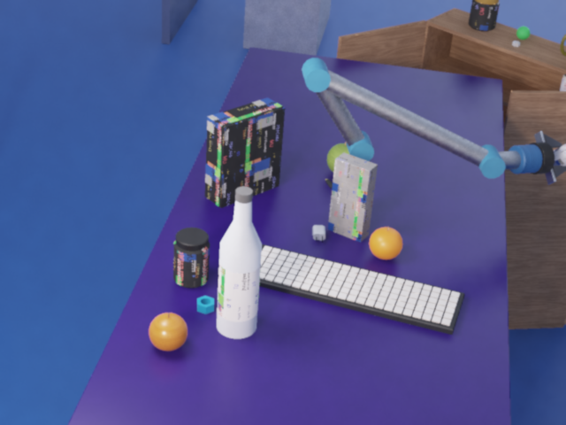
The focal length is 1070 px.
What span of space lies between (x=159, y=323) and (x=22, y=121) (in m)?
2.528

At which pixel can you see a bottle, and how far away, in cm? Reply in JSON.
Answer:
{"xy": [239, 272], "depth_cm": 193.3}

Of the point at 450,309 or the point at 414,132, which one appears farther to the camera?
the point at 414,132

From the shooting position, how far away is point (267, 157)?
2.423m

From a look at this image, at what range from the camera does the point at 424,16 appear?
217.43 inches

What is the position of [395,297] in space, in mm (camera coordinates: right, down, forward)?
(224, 169, 2129)

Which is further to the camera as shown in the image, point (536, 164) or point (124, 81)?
point (124, 81)

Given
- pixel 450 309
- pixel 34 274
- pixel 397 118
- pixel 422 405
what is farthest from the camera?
pixel 34 274

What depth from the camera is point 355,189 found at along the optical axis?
2265 mm

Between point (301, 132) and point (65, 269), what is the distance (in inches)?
43.41

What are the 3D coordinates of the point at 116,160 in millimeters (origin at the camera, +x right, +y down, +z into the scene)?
(-630, -196, 4056)

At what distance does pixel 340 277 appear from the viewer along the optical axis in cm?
217.5

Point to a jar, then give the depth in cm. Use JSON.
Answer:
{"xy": [191, 258], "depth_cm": 209.2}

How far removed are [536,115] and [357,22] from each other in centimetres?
257.4

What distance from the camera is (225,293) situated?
1.969 meters

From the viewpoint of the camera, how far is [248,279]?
6.387ft

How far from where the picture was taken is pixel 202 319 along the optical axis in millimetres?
2057

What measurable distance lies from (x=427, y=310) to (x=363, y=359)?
0.195 m

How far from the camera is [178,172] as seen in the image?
13.174 ft
